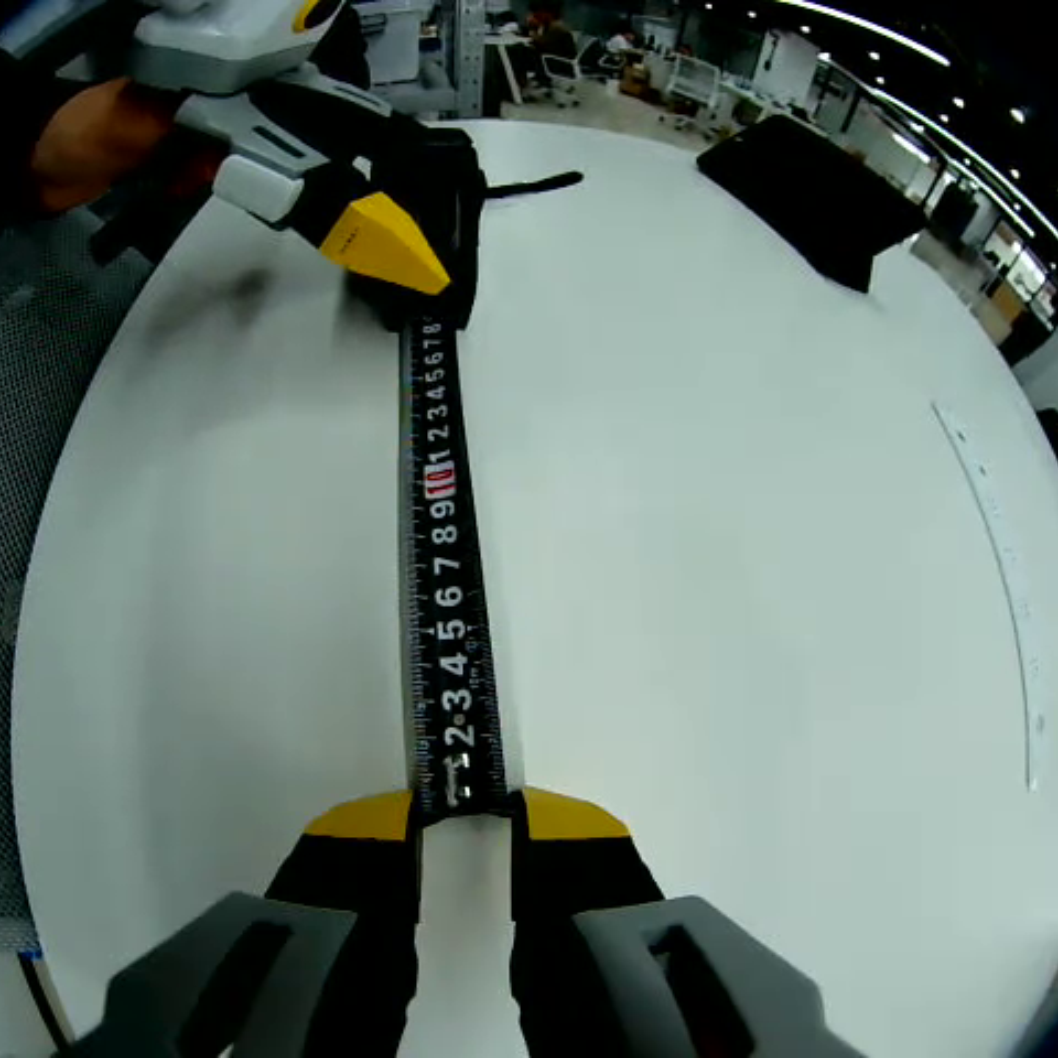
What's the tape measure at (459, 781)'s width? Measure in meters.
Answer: 0.02 meters
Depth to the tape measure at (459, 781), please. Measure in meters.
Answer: 0.11 meters
